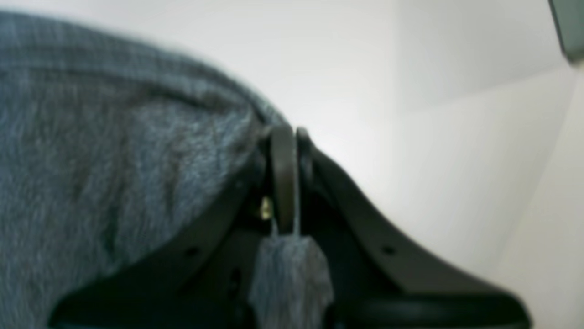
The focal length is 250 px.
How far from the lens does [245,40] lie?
0.177 metres

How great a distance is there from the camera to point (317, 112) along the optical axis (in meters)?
0.181

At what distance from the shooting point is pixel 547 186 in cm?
20.6

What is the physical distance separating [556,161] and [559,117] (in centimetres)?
4.0

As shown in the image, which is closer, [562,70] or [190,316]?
[190,316]

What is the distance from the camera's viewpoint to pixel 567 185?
0.685ft

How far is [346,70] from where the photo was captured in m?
0.188

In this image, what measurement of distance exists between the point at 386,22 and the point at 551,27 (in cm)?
16.0

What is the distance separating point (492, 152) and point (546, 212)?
6.9cm

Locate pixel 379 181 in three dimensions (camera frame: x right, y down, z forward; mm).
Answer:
(64, 12, 184)

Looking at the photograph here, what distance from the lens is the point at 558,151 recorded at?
21.1 cm

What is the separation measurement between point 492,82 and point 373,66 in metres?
0.107

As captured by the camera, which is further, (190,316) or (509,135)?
(509,135)

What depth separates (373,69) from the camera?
192 millimetres

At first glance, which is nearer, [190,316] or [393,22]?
[190,316]

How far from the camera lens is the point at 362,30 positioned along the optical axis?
0.632 ft

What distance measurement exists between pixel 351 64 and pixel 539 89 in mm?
172

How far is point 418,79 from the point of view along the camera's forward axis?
197 millimetres

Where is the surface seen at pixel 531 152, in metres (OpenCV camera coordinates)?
(0.200, -0.010, 0.207)

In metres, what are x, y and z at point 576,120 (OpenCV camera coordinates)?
(0.252, -0.039, 0.217)

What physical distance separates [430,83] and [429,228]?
113 mm
